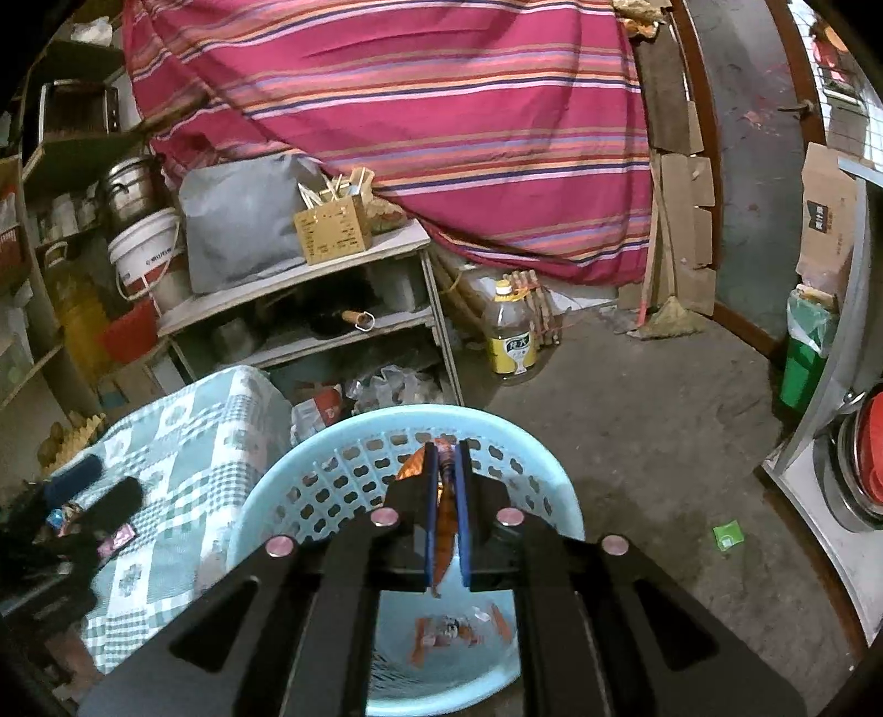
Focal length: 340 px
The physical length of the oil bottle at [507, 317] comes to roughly 14 inches.
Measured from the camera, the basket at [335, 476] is 12 inches away.
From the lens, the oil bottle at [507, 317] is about 41 inches away.
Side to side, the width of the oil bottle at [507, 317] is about 6 inches.
